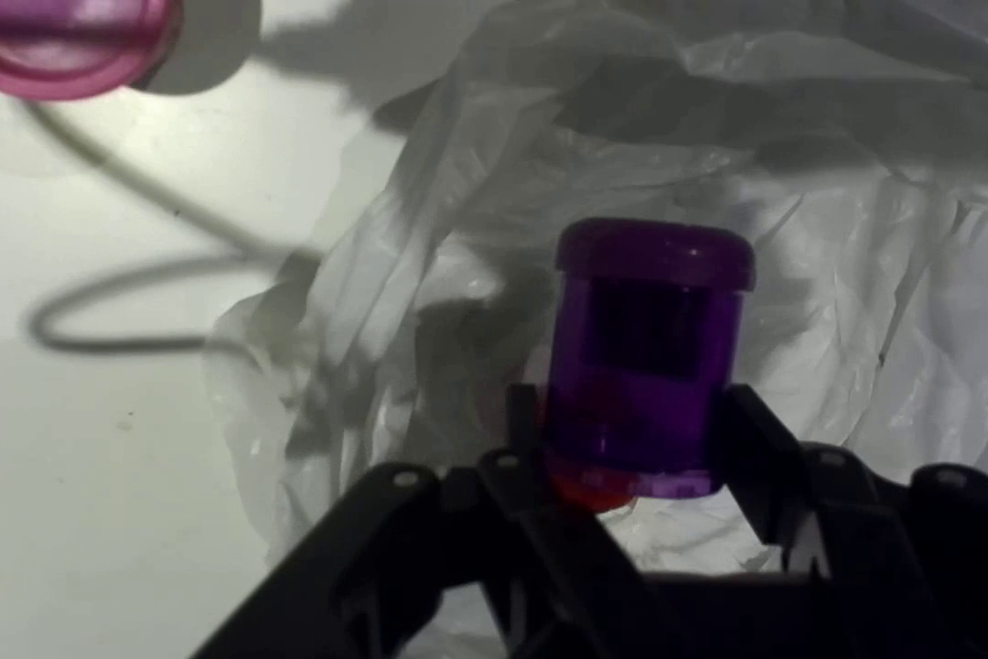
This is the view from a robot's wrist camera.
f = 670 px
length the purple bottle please 58 mm.
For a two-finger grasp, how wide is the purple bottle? 40 mm.
